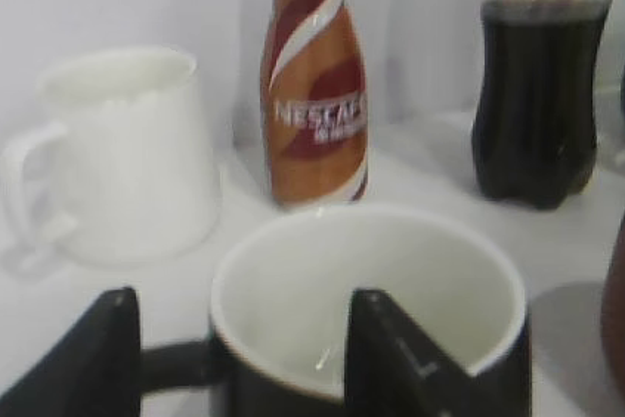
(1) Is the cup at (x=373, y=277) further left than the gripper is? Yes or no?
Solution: No
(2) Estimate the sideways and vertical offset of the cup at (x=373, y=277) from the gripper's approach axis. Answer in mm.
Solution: Right 41 mm; down 41 mm
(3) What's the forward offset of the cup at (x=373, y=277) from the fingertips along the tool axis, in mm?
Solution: 88 mm
